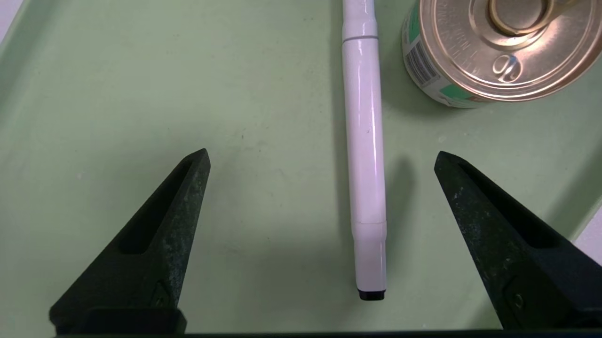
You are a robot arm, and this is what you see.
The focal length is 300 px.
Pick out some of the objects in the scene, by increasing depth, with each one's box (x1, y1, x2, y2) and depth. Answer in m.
1. metal tin can: [402, 0, 602, 108], 0.108 m
2. white marker pen: [342, 0, 387, 300], 0.130 m

